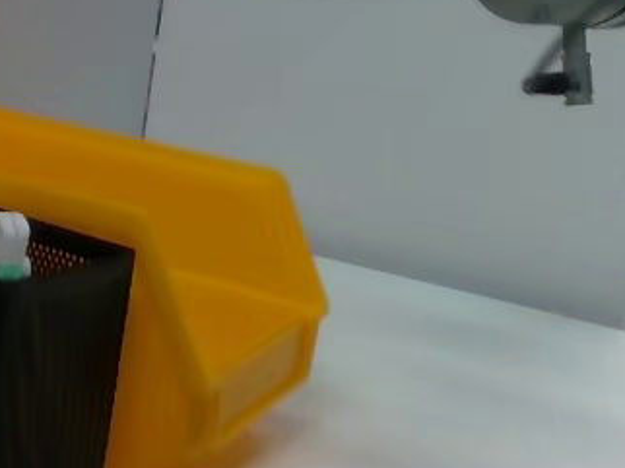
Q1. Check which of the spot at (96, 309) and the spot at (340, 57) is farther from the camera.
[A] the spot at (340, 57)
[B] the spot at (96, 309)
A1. A

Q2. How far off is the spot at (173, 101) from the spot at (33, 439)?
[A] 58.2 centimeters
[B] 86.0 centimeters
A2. A

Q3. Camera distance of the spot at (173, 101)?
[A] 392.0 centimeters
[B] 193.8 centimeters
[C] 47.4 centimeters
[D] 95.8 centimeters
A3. D

